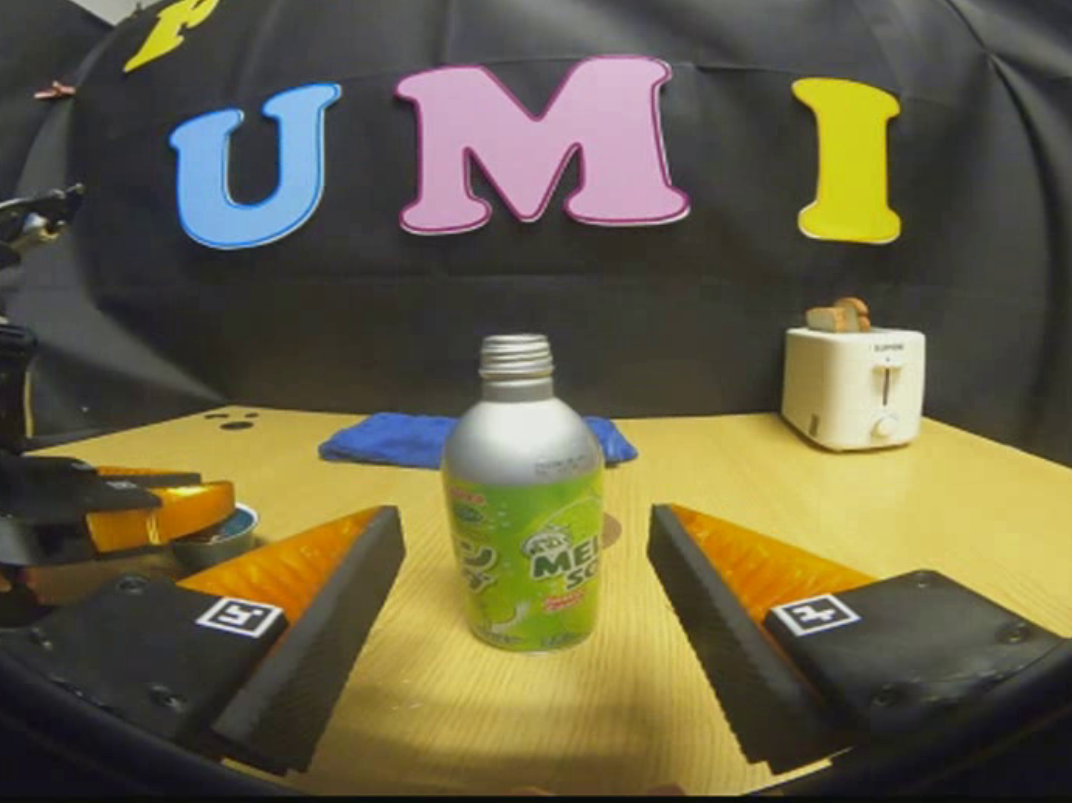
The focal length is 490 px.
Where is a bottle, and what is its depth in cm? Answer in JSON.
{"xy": [523, 524], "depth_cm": 16.8}
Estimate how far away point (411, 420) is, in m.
0.645
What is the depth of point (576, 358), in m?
0.644
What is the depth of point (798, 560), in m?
0.099
